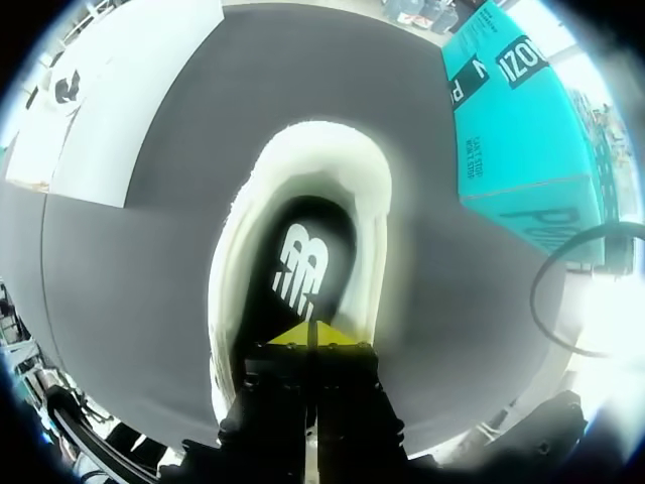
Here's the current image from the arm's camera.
Input: the depth at the spot at (493, 252)? Reply in plain English.
Output: 19.8 centimeters or so.
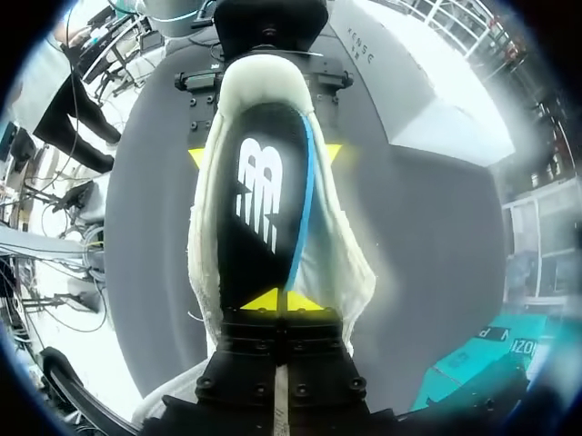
Input: the depth at the spot at (193, 150)? Reply in plain English.
Output: 12.6 centimeters or so.
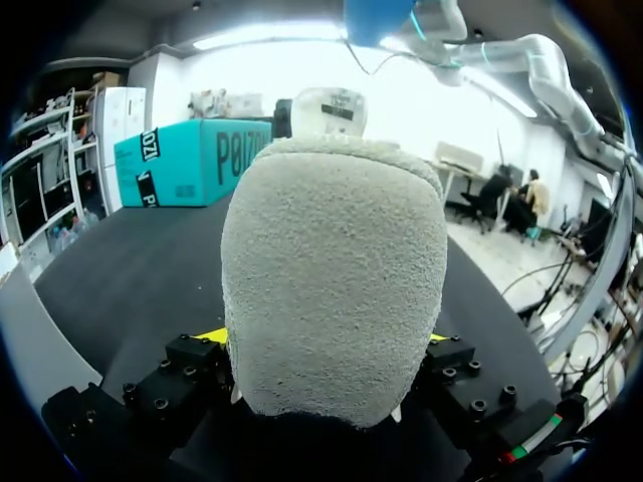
Input: the depth at the spot at (463, 254)? Reply in plain English.
Output: 26.2 centimeters or so.
